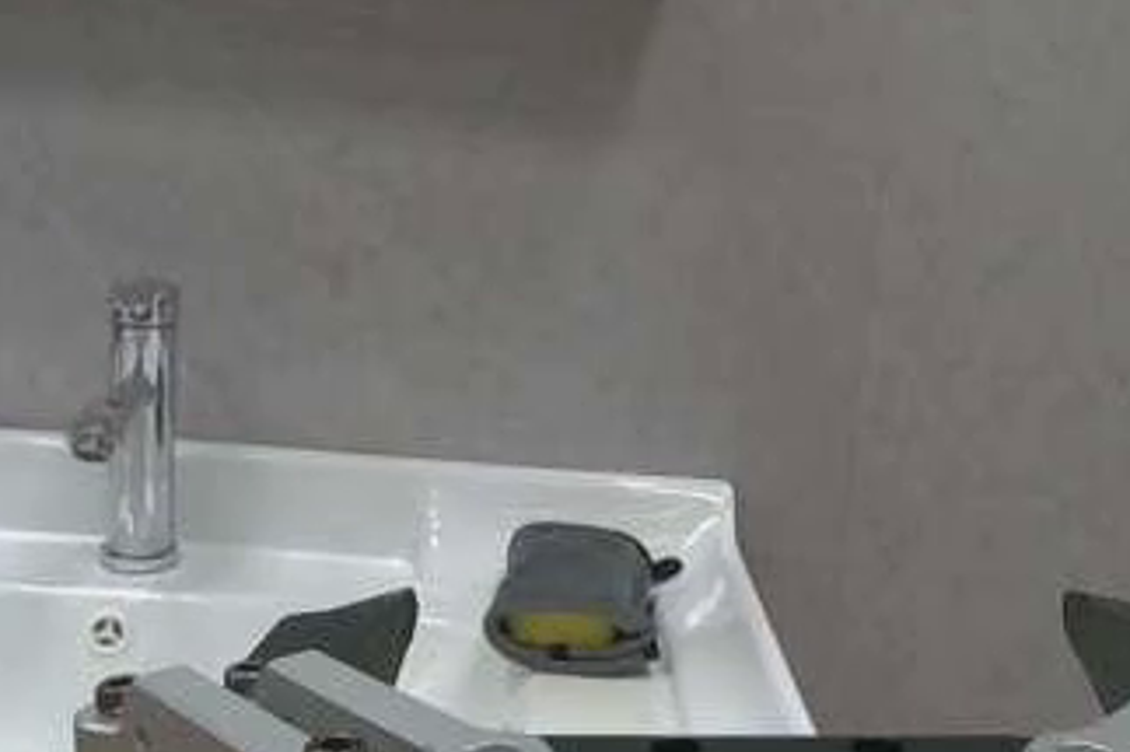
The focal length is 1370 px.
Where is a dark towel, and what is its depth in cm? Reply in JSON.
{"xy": [571, 596], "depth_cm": 81.2}
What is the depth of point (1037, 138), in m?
1.00
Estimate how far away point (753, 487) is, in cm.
101.8
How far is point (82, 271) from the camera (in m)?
0.96
